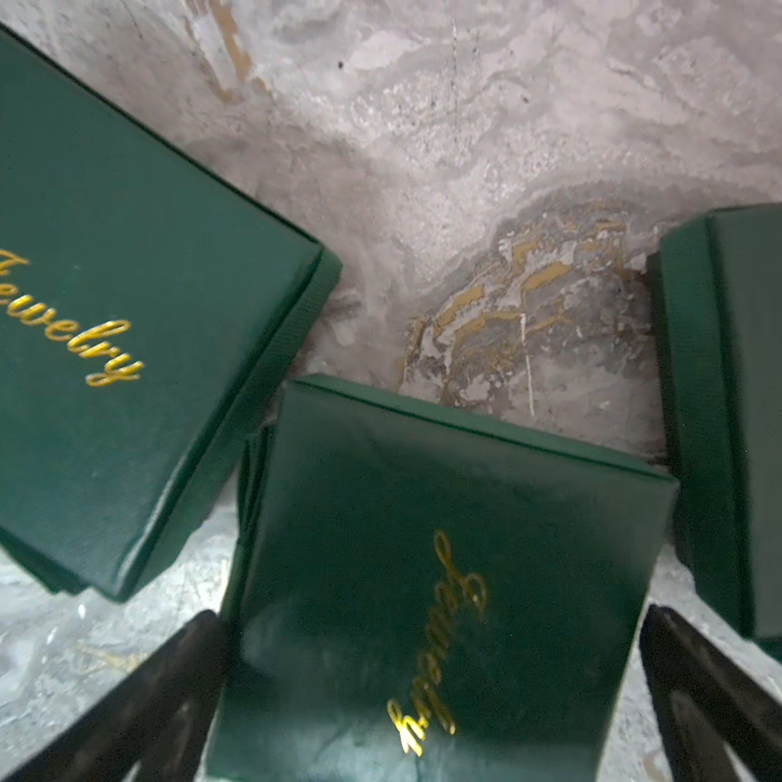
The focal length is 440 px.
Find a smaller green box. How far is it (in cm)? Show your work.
Position in the image: (449, 541)
Edges: (234, 566), (625, 665)
Apparent span = √((625 - 234)² + (665 - 566)²) = 403 px
True span ≈ 8.1 cm
Depth = focal length · true span / apparent span = 440 · 8.1 / 403 = 8.8 cm
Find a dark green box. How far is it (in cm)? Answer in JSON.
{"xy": [80, 305], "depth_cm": 9.1}
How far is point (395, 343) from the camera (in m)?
0.126
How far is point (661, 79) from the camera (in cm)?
12.2
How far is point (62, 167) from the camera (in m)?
0.090
